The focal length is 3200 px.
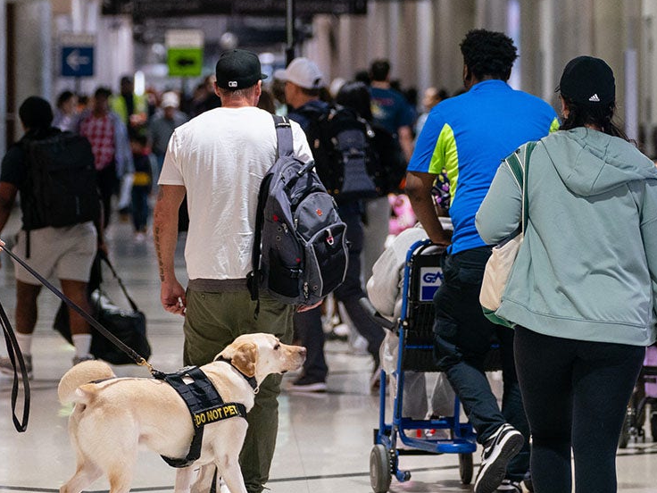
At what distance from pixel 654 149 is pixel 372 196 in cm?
2091

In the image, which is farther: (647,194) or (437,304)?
(437,304)

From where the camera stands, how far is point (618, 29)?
41.2 meters

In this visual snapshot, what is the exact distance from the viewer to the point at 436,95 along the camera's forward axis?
3511 centimetres

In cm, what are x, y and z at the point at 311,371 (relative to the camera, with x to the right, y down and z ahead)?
(-10, 73, 1869)

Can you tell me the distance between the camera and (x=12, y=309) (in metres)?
27.1

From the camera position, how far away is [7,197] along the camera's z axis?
18.5 metres

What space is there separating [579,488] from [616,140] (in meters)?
1.03

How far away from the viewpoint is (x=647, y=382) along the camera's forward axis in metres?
15.2

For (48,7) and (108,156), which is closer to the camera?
(108,156)

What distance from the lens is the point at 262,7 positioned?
188 ft

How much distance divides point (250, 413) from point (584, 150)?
2663 millimetres

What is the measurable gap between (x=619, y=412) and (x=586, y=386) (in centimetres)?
13

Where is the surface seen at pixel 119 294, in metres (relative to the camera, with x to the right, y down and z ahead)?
(-1.86, 0.42, 28.41)

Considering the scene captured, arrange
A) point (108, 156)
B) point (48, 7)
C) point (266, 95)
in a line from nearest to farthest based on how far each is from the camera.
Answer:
point (266, 95)
point (108, 156)
point (48, 7)

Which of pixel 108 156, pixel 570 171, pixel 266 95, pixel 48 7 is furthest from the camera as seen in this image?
pixel 48 7

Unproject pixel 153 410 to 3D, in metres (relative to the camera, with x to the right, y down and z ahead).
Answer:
(-0.56, 0.53, 10.29)

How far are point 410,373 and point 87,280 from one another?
583 centimetres

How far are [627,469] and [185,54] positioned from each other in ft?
216

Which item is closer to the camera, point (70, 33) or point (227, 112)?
point (227, 112)

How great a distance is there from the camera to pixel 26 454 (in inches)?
573

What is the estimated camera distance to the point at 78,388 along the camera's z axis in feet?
33.5

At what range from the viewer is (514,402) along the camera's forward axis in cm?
1234
